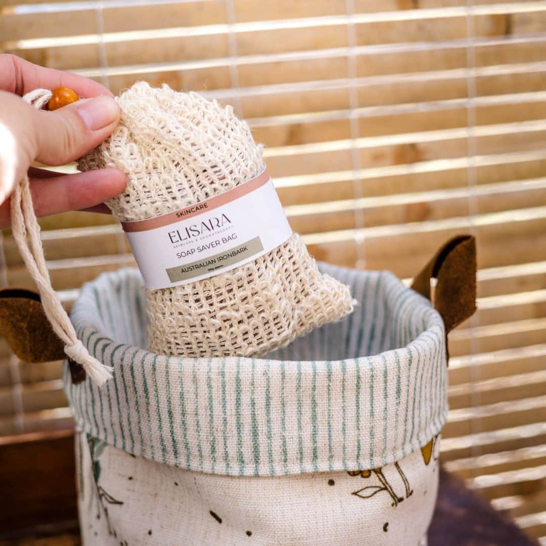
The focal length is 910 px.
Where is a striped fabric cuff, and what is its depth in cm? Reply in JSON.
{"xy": [274, 395], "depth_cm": 41.4}
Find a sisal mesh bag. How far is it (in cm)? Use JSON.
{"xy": [194, 173], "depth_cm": 41.9}
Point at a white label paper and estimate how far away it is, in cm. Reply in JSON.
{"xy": [209, 235], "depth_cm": 41.8}
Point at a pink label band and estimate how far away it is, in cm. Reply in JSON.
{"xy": [196, 206], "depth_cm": 41.7}
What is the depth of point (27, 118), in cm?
38.8
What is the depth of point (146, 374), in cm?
42.4
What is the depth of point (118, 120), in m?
0.421
